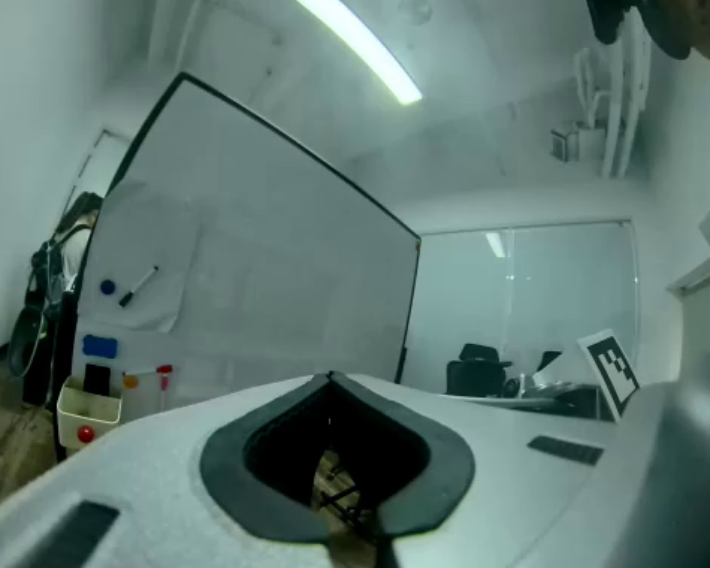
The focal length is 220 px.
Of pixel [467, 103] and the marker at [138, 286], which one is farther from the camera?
pixel [467, 103]
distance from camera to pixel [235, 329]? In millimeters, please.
506 mm
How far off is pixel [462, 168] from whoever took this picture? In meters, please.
2.313 m
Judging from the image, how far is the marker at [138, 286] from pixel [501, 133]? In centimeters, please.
304.1 cm
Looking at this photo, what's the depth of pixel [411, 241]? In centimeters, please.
111.6 cm
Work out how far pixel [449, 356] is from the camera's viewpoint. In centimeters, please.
215.8 cm
